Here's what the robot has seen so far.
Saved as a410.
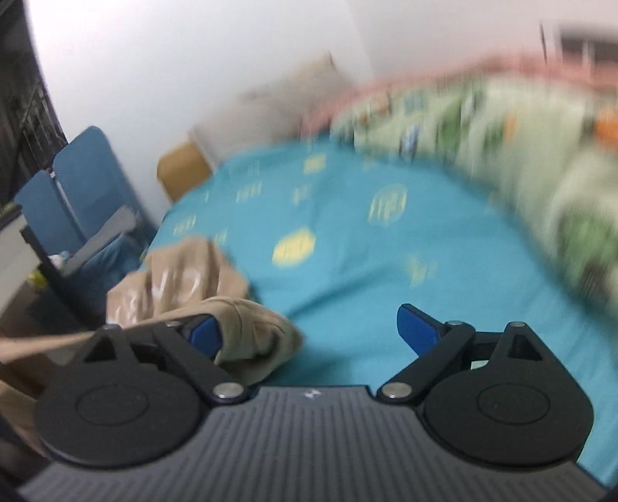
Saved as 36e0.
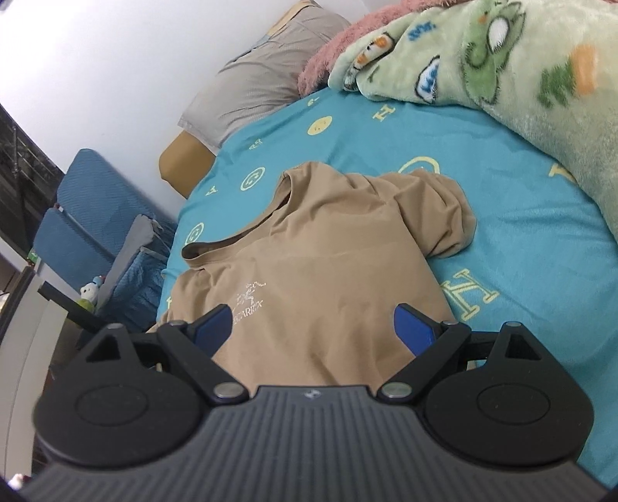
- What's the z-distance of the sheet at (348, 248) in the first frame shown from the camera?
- Approx. 15.6 in.
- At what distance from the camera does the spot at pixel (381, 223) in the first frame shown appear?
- Approx. 17.1 in.
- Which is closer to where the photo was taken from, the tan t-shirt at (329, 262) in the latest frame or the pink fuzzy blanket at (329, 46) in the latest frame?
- The tan t-shirt.
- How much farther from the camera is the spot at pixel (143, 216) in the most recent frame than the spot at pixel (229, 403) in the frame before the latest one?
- 41.5 in.
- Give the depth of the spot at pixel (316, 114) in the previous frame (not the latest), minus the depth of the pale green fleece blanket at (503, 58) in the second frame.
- 30.2 in.
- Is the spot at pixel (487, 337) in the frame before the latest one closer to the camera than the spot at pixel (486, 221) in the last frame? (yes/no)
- Yes.
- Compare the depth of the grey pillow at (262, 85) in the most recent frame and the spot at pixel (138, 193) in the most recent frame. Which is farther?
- The spot at pixel (138, 193) in the most recent frame.
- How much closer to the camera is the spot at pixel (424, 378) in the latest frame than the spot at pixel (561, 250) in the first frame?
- 5.0 in.
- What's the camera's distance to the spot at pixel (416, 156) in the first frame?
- Approx. 21.6 in.
